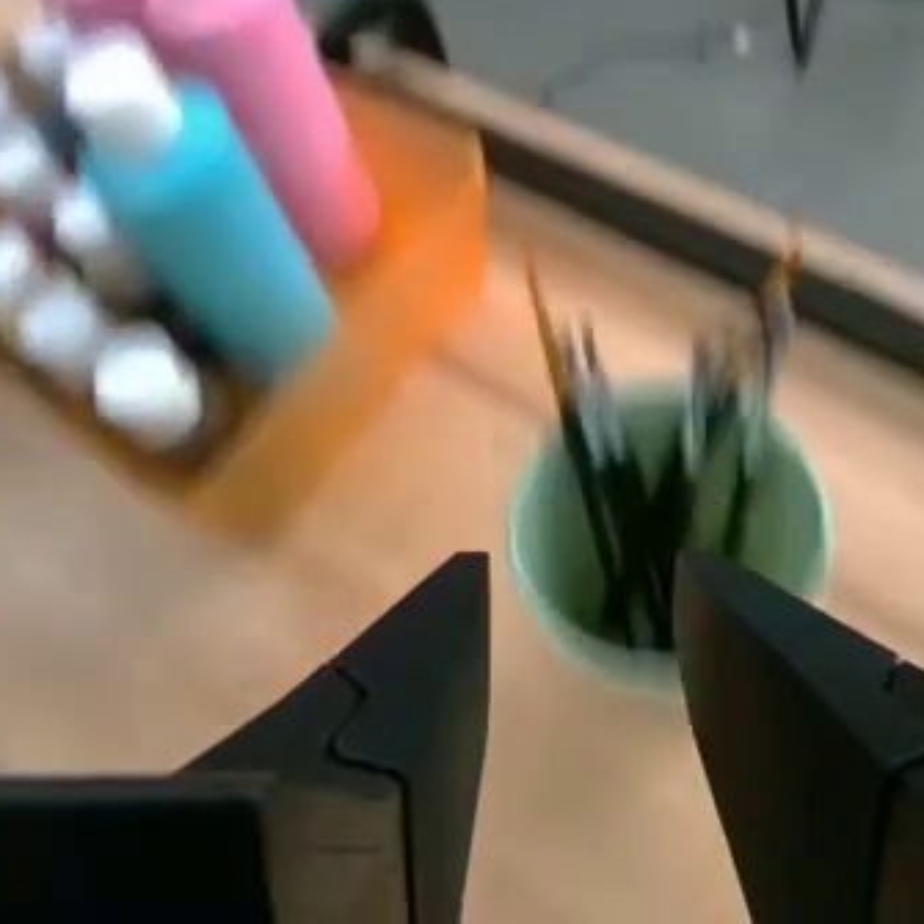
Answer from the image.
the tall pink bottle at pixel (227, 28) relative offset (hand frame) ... left by 0.108 meters, up by 0.077 meters, forward by 0.239 meters
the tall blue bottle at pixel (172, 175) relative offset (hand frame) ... left by 0.113 meters, up by 0.033 meters, forward by 0.183 meters
